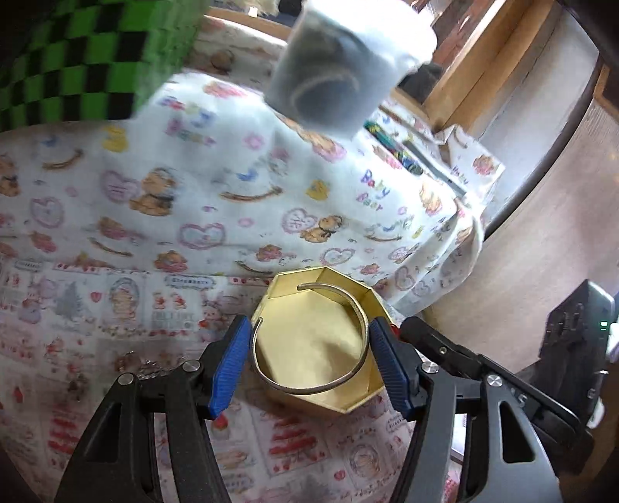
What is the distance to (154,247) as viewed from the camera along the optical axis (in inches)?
6.01

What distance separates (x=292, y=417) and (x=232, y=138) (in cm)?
19.3

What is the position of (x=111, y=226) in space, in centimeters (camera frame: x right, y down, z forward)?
(-13.7, -2.3, 12.3)

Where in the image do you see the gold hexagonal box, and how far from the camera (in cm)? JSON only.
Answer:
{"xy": [294, 283], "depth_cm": 21.0}

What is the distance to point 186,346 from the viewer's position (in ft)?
0.501

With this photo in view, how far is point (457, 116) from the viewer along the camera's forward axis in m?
0.274

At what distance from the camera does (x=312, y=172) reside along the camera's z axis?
5.53 inches

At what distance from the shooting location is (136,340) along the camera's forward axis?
0.134 m

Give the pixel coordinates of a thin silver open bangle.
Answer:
[358, 310]

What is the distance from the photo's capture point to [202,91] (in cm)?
10.1

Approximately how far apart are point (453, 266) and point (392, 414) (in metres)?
0.245

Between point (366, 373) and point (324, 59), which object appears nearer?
point (324, 59)

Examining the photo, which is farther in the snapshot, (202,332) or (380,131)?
(380,131)

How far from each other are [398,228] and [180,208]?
180 millimetres

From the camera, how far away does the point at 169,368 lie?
13.5cm

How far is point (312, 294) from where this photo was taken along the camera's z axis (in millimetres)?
235

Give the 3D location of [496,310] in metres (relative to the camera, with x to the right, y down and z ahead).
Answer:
(0.270, 0.074, 0.255)

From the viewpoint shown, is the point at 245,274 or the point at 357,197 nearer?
the point at 357,197

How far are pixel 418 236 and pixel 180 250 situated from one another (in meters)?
0.230
